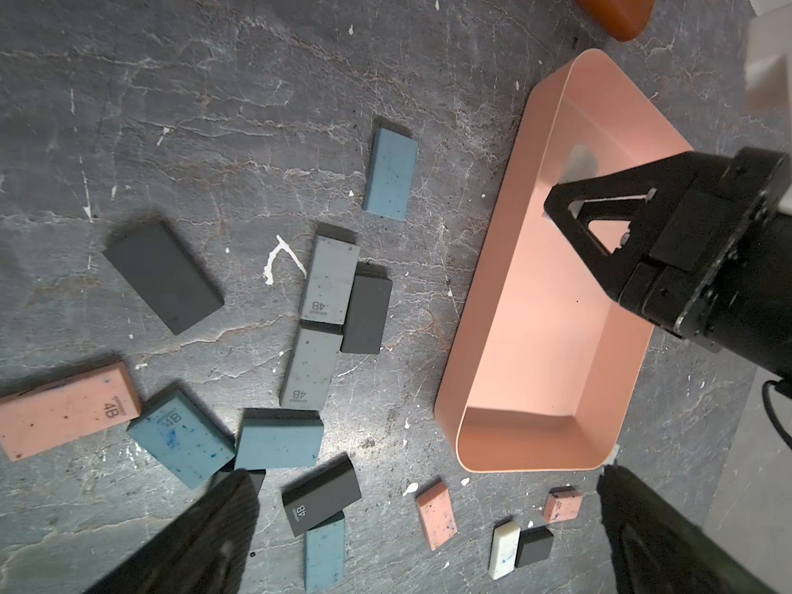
[request] In standard image coordinates, is the x value of the black eraser near column 148, row 256 greater than half the image width?
[reply] no
[request] If the arm drove the camera straight at either of the white eraser near column 506, row 532 or the light blue eraser near column 173, row 429 at the same speed, which would leave less time to stop before impact?
[reply] the light blue eraser
[request] A time-of-flight sensor at the camera times light round trips. Which gives the longer round trip: the light blue eraser near column 173, row 429 or the white eraser near column 506, row 532?
[reply] the white eraser
[request] Which of the black eraser near column 148, row 256 or the white eraser near column 506, row 532 would come nearer the other if slid leftward in the camera's view?
[reply] the white eraser
